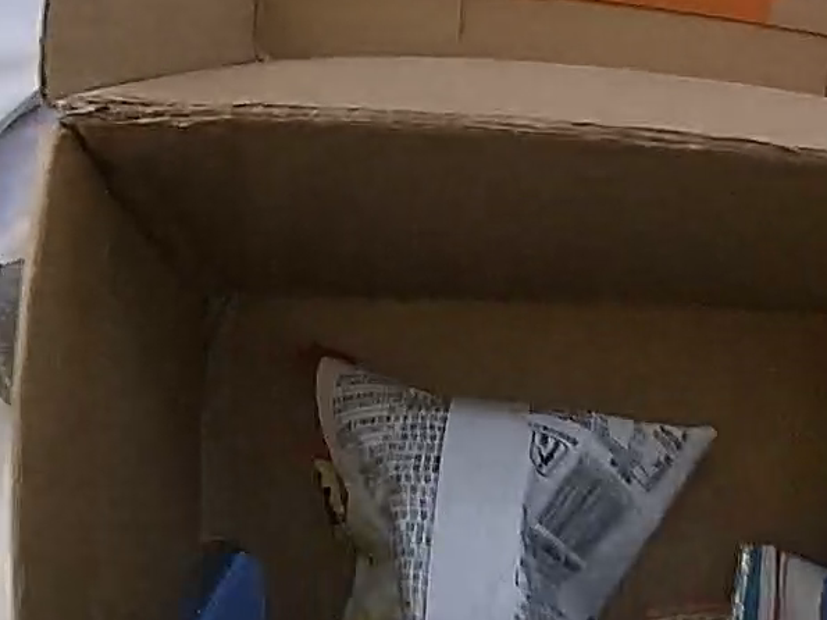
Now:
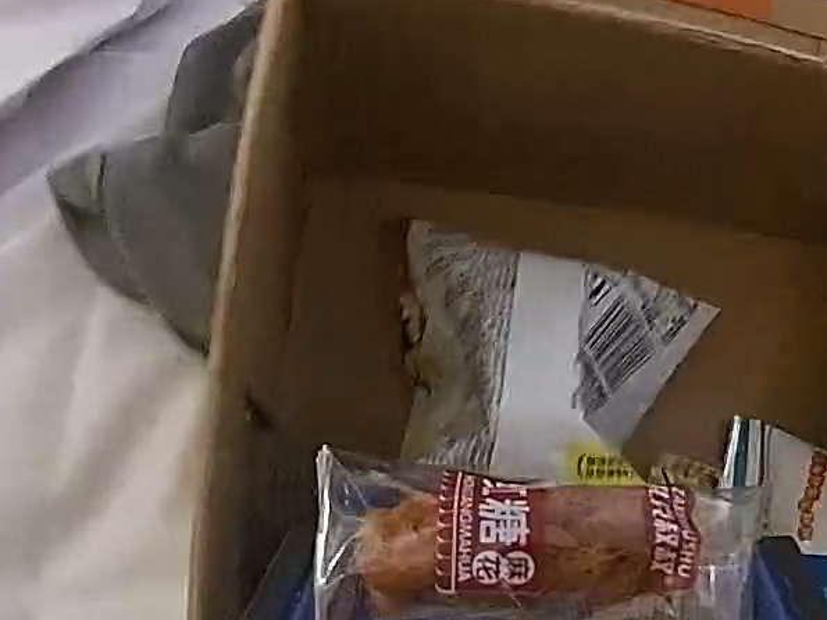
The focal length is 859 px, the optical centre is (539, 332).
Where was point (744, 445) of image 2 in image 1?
[754, 585]
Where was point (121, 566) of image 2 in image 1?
out of view
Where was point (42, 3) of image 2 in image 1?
out of view
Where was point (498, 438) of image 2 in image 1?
out of view
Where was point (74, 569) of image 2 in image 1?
out of view
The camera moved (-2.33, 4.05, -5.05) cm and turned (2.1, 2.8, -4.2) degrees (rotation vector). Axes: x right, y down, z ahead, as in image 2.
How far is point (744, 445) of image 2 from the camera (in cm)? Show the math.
In image 1: (754, 585)
Lens distortion: too large to triangulate
Depth ≈ 26.1 cm
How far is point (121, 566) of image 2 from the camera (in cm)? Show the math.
In image 1: out of view, so can't triangulate
Depth ≈ 22.5 cm
